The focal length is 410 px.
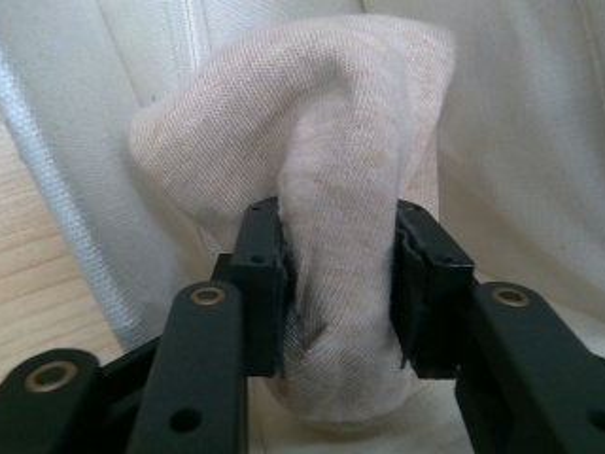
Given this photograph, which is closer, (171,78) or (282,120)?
(282,120)

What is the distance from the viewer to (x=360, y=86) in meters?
0.084

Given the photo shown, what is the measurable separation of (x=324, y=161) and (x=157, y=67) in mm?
96

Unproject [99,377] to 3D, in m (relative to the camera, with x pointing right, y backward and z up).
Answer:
(-0.030, -0.059, -0.022)

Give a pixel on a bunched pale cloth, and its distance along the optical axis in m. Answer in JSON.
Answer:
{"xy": [335, 180], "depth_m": 0.084}

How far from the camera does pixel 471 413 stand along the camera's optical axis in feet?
0.234

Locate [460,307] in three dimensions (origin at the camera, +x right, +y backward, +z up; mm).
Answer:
(30, -80, -15)

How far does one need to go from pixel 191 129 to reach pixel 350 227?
4.4 centimetres

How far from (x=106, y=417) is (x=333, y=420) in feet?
0.174

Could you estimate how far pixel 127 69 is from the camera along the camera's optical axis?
0.146 metres

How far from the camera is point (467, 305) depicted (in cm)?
7.9

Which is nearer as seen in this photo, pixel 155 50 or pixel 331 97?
pixel 331 97

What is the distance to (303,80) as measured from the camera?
3.51 inches

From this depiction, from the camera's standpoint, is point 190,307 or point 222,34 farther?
point 222,34

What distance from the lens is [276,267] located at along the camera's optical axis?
8.0cm

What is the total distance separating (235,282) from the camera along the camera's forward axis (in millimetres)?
77

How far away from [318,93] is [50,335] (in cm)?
13.9

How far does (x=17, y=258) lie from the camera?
0.149 metres
